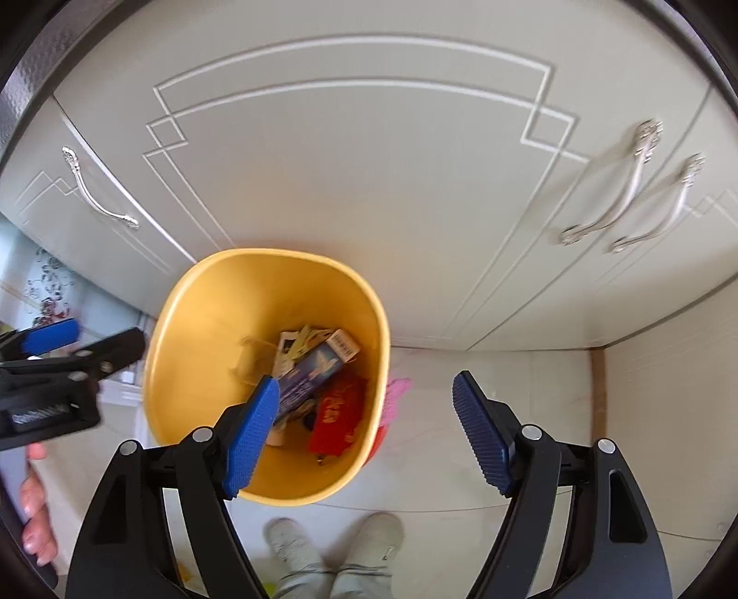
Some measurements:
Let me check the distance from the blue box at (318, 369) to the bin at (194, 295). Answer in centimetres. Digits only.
17.1
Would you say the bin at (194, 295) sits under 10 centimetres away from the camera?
No
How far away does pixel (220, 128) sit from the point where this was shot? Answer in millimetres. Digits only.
130
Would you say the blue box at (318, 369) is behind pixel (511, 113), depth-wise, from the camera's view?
Yes
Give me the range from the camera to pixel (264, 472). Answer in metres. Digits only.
0.230
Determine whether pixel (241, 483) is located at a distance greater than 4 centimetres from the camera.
Yes
